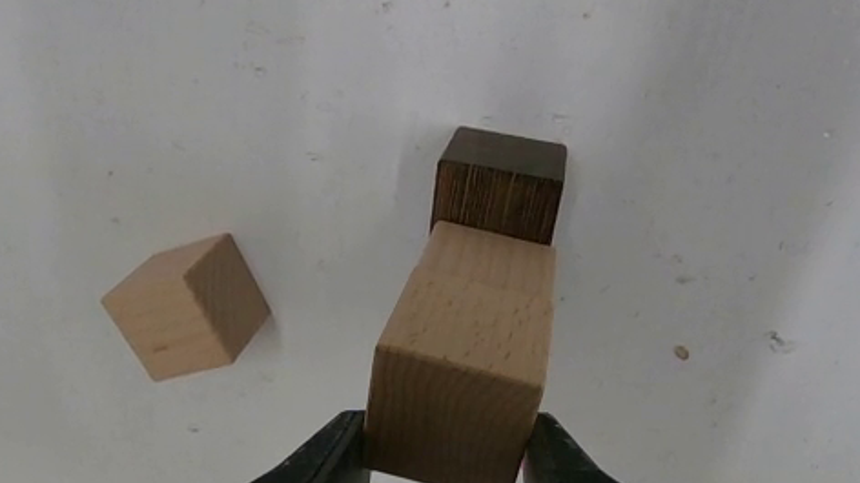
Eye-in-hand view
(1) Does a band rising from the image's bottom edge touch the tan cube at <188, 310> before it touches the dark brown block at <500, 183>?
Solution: Yes
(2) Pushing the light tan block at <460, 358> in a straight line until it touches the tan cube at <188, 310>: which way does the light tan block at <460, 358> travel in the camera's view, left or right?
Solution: Left
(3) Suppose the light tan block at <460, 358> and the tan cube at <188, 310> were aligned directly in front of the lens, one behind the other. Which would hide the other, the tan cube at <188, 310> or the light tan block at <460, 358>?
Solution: The light tan block
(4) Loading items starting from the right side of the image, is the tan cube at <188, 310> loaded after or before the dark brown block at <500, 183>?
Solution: After
